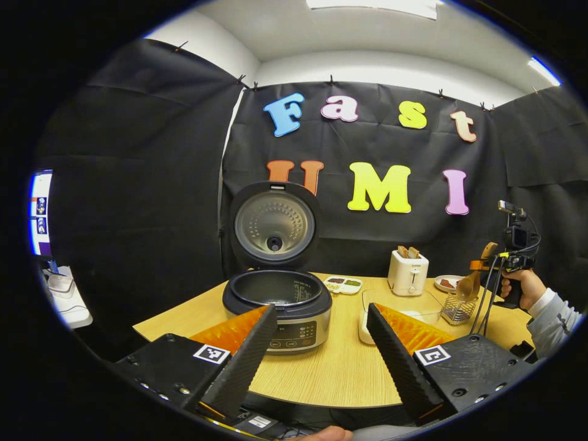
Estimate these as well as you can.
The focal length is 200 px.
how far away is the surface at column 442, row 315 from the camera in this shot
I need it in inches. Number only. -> 15.1
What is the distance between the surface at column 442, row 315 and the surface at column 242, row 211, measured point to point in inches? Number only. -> 25.4
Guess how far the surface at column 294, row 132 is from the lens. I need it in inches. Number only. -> 39.8
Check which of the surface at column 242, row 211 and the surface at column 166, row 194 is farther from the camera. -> surface at column 166, row 194
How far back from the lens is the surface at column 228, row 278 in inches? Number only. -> 43.5
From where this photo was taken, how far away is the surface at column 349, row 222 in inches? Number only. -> 36.6
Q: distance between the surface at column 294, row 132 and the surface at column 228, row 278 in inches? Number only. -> 41.1
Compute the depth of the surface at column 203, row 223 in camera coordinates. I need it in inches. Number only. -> 39.6
